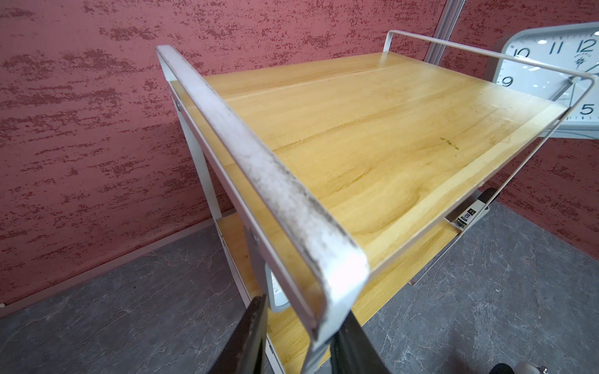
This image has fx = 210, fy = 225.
How far laterally do the gripper fingers have to travel to be aligned with the clock seen at (546,45), in cm? From here, 26.4 centimeters to the right.
how far do I still have to push forward to be even with the clock seen at (546,45)
[cm] Looks like 19.9 centimeters.
